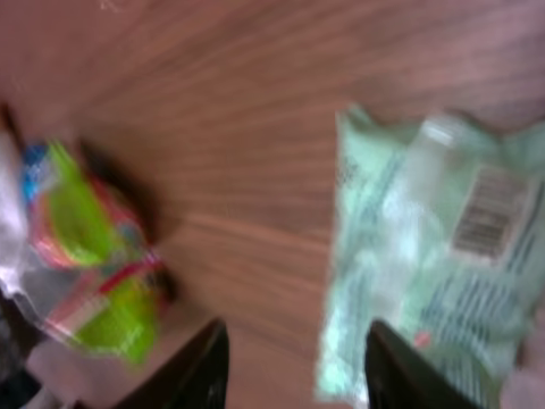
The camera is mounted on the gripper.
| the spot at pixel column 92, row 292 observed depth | 25.9 cm |
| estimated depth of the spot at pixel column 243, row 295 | 23.2 cm |
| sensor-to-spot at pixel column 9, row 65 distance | 34.3 cm |
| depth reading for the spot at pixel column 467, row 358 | 12.7 cm |
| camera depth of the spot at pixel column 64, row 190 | 24.5 cm |
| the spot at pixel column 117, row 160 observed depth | 27.5 cm |
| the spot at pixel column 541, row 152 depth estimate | 10.8 cm |
